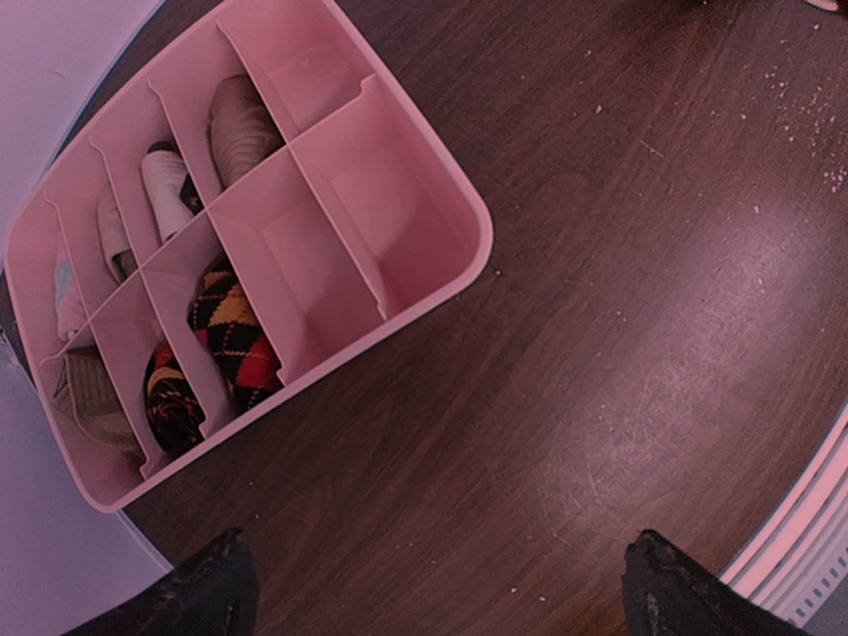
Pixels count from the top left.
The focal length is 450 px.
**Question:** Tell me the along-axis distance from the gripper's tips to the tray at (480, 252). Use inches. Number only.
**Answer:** 5

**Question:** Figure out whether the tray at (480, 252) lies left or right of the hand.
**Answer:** right

